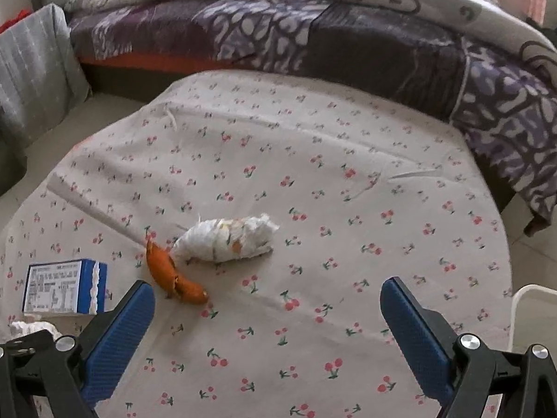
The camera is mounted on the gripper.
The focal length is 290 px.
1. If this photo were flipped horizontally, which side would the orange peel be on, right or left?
right
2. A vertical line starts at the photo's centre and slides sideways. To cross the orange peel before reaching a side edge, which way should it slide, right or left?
left
